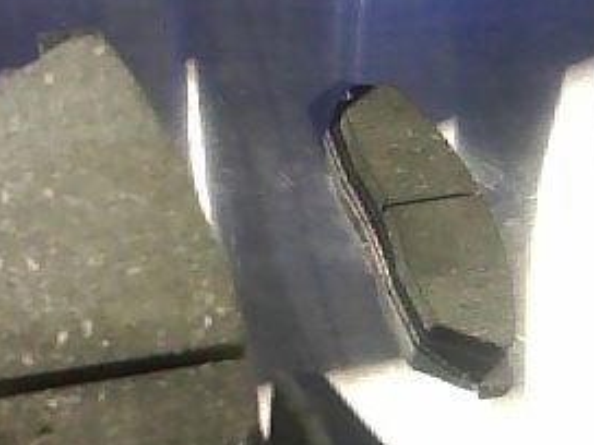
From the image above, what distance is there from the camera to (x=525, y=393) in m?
0.331

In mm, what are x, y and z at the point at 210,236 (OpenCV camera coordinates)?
(-11, 2, 133)

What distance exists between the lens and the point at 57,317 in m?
0.122

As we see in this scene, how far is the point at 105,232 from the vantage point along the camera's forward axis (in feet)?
0.426

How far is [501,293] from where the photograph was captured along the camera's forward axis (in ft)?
1.092

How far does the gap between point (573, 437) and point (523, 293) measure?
47 mm

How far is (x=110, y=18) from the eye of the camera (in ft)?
1.232

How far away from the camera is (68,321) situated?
12.2 cm

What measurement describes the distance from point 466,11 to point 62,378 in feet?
1.086

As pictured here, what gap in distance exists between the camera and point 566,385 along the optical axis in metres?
0.336

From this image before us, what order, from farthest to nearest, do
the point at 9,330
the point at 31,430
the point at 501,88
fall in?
the point at 501,88
the point at 9,330
the point at 31,430

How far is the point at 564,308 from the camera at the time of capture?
351 mm

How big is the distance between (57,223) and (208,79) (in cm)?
24.6

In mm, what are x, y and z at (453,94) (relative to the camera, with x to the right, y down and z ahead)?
(54, -45, 392)

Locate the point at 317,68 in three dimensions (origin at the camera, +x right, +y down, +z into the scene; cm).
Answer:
(0.7, -5.5, 38.5)

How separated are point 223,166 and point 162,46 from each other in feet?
0.179

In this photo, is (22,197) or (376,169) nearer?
(22,197)

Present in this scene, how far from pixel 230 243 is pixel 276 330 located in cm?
3.2

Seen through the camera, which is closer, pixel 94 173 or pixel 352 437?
pixel 352 437

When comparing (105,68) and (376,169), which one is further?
(376,169)

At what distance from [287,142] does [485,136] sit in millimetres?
70

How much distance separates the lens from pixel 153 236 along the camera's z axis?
0.131 meters

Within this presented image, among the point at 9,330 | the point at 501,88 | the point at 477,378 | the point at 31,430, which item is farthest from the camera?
the point at 501,88
